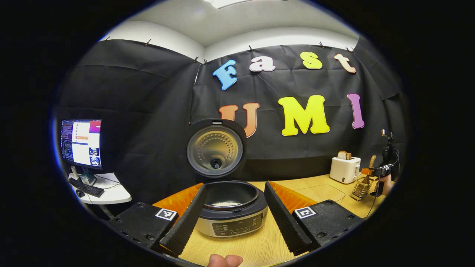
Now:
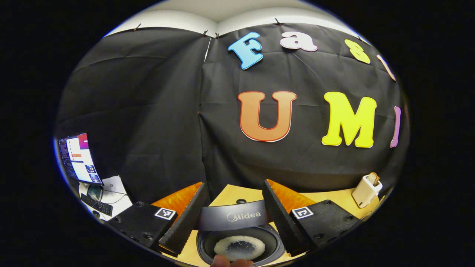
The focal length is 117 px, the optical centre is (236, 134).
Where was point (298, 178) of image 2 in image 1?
[269, 164]
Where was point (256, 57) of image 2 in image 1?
[232, 80]
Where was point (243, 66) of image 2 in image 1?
[223, 88]
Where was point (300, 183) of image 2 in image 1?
[273, 168]
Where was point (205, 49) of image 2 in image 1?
[195, 73]
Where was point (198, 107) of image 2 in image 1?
[189, 119]
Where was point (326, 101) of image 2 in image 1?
[280, 104]
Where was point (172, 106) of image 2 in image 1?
[169, 116]
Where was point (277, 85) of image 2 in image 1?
[246, 99]
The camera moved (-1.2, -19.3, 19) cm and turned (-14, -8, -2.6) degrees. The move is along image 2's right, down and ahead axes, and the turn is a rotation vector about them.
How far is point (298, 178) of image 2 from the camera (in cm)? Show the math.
Same point in image 1: (269, 164)
Lens distortion: too large to triangulate
Depth ≈ 51.9 cm
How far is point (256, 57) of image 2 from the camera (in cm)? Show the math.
Same point in image 1: (232, 80)
Lens distortion: too large to triangulate
Depth ≈ 54.5 cm
